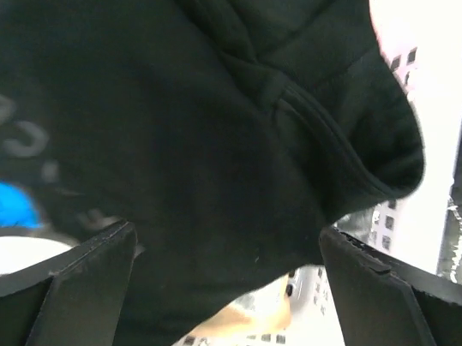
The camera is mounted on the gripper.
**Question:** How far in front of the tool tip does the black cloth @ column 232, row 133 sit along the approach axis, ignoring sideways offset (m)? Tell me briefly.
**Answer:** 0.054 m along the approach axis.

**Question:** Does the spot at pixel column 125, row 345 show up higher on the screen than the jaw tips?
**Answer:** No.

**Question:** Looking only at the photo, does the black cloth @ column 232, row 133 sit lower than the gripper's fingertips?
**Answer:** No.

